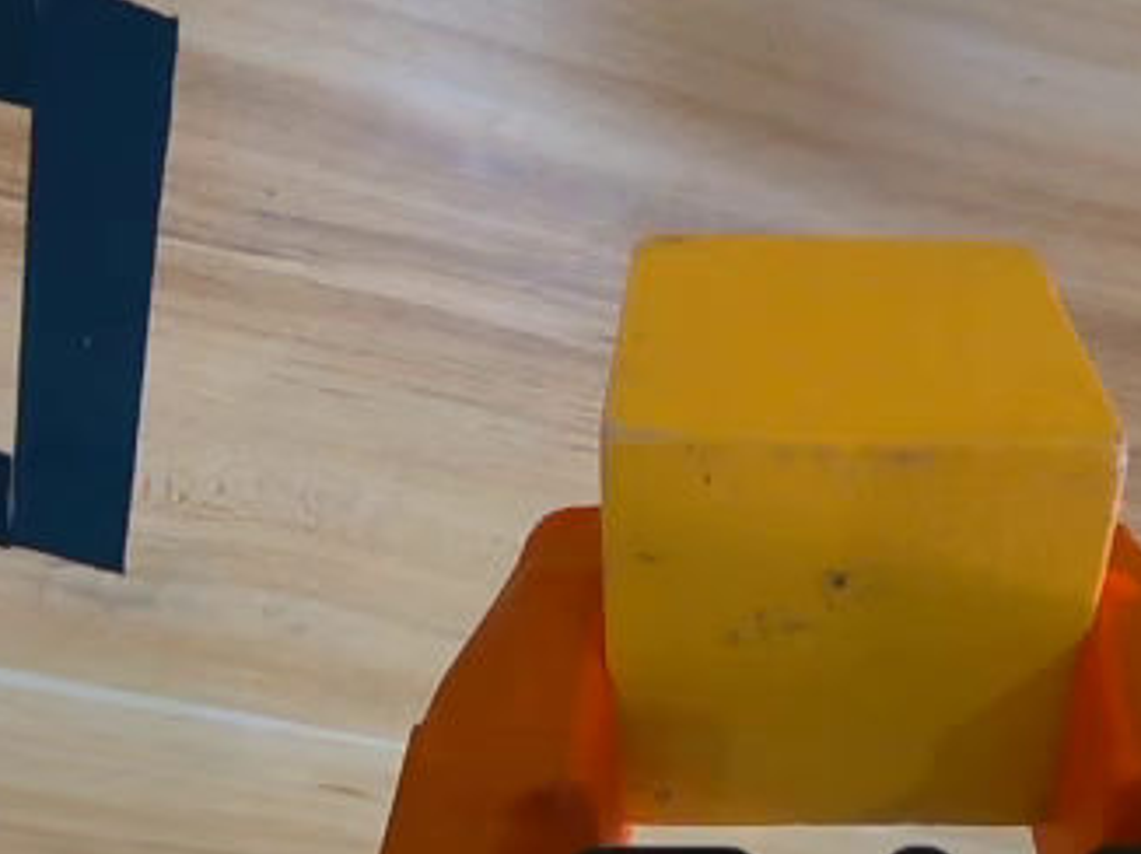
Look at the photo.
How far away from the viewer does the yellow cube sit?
Depth: 10.6 cm.
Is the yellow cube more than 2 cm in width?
Yes
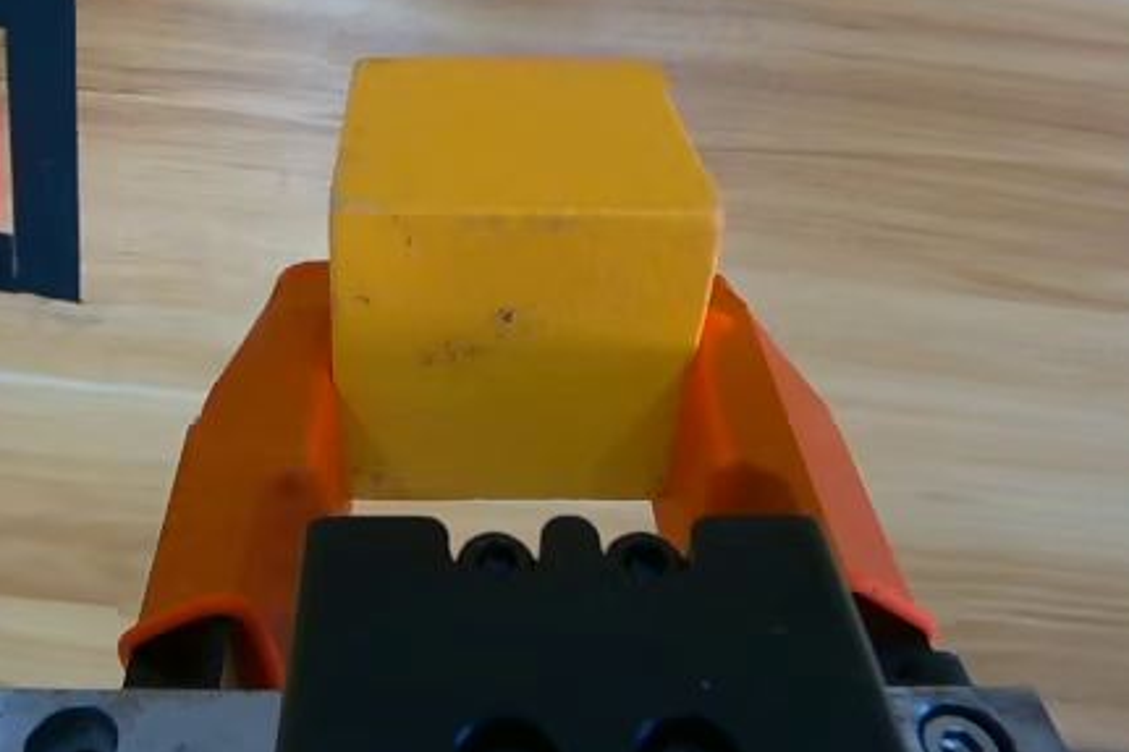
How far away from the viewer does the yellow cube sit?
Depth: 10.7 cm.
